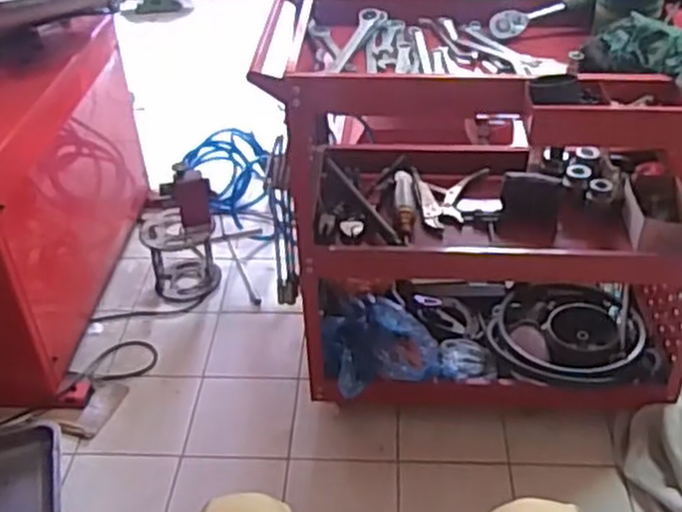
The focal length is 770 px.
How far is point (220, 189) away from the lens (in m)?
2.165

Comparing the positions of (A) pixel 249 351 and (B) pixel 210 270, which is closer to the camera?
(A) pixel 249 351

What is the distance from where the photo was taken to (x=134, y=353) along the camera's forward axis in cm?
179.4

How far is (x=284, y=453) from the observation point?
4.987 ft

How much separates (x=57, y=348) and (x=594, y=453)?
3.830 feet

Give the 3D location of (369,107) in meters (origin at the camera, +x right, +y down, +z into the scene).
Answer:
(0.086, -0.444, 2.294)

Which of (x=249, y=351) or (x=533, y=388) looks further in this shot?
(x=249, y=351)

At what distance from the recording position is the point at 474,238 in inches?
57.04

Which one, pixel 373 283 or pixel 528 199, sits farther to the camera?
pixel 373 283

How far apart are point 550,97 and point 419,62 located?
0.927 feet

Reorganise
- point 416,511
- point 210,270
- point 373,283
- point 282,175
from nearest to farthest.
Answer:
point 282,175 < point 416,511 < point 373,283 < point 210,270

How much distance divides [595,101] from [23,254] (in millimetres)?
1596

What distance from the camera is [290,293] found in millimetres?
1444

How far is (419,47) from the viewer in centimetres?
130.1

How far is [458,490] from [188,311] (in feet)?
2.708

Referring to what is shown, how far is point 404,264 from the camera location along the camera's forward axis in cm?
164.3

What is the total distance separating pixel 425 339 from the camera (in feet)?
5.005

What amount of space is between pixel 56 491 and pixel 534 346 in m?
0.978

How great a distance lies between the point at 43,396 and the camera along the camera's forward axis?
1646 mm

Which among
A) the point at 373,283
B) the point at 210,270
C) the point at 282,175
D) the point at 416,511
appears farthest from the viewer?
the point at 210,270

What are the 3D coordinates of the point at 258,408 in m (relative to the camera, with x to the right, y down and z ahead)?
(-0.173, 0.322, 1.624)

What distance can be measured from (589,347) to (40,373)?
45.20 inches

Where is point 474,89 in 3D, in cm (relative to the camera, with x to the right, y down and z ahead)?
(40.2, -50.1, 230.6)
